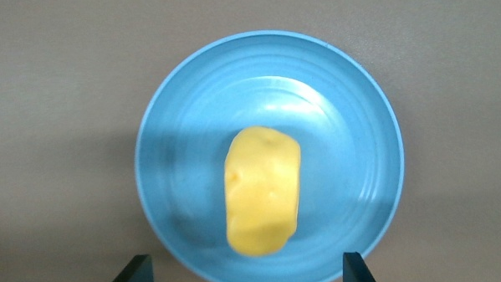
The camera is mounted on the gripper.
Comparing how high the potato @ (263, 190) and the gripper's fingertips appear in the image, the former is higher.
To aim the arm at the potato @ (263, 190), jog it 7 millimetres right and 22 millimetres up.
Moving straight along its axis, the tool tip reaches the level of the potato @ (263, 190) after 55 millimetres.
